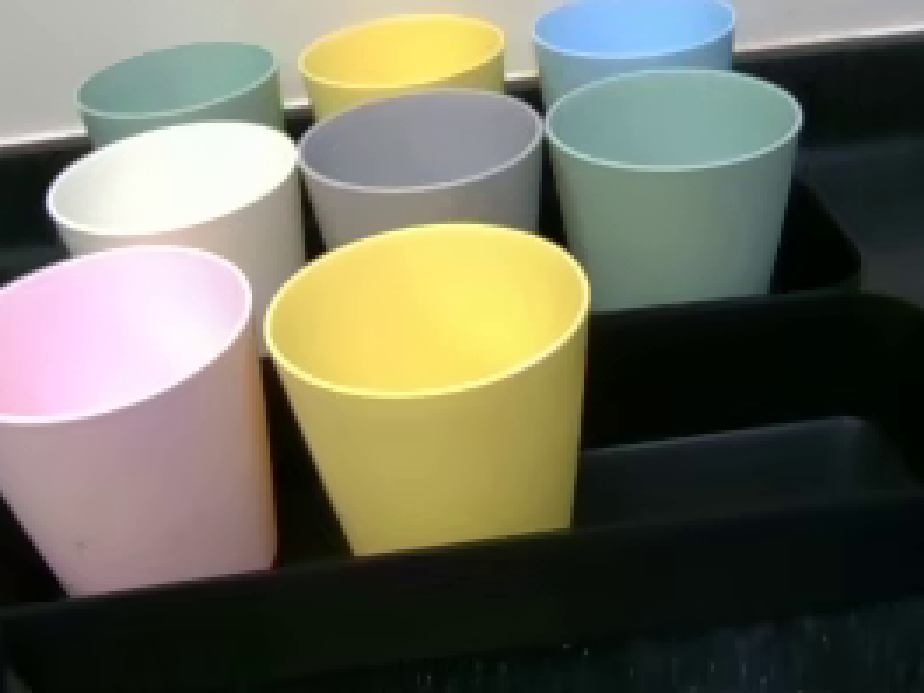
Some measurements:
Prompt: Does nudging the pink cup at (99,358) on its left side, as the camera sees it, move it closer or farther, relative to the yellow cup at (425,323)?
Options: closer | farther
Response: closer

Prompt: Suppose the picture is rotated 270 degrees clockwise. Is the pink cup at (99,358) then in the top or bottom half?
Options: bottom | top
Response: bottom

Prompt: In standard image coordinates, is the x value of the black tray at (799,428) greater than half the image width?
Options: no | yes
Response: yes

